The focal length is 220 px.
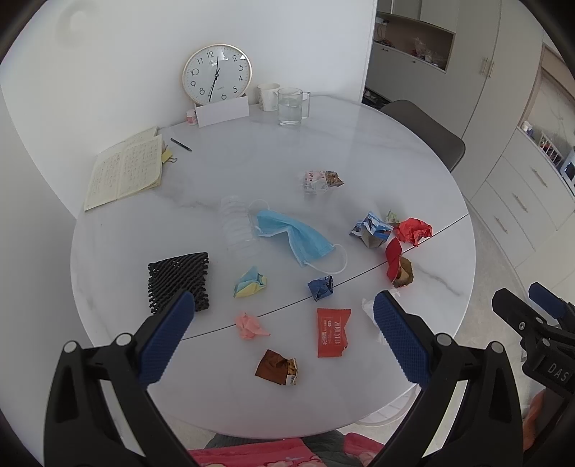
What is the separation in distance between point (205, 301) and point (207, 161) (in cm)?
40.7

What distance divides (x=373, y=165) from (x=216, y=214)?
44.7 centimetres

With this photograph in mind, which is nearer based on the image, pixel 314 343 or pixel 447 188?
pixel 314 343

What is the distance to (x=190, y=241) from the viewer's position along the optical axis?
0.43m

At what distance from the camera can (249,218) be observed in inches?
18.40

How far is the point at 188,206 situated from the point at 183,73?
20.82 inches

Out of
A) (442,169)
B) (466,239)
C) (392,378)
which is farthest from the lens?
(442,169)

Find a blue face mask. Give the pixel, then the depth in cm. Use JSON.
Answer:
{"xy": [298, 237], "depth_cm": 40.1}

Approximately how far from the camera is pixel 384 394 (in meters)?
0.27

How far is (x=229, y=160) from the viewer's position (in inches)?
22.88

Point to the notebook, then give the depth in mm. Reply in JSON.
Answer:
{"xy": [126, 172], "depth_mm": 533}

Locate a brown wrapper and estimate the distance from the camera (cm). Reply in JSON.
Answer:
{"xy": [277, 367], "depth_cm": 29.4}

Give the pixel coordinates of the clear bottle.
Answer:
[237, 226]

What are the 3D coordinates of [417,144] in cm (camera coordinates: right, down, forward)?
(50.2, -33.4, 67.2)

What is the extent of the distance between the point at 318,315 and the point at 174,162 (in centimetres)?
57.2

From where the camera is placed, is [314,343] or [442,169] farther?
[442,169]

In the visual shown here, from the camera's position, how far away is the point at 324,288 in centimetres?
36.5

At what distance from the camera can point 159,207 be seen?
489 mm

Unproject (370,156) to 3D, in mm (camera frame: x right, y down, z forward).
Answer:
(262, -233, 603)

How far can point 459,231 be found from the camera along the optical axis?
45.3 centimetres

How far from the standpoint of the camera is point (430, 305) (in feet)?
1.16
